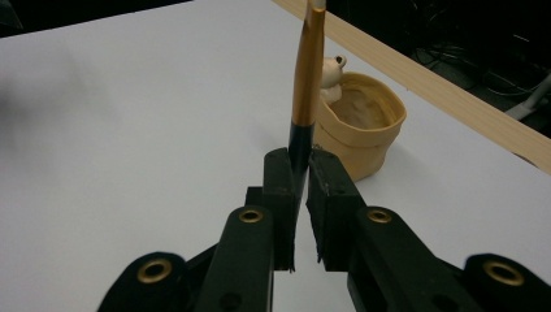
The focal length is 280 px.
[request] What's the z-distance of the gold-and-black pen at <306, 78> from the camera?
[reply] 0.075 m
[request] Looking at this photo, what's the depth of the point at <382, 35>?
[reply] 1.634 m
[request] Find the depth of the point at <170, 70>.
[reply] 0.379 m
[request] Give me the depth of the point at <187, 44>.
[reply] 0.426 m
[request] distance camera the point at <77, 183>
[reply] 0.258 m
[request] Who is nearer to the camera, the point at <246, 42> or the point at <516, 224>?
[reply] the point at <516, 224>
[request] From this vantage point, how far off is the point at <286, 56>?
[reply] 0.415 m
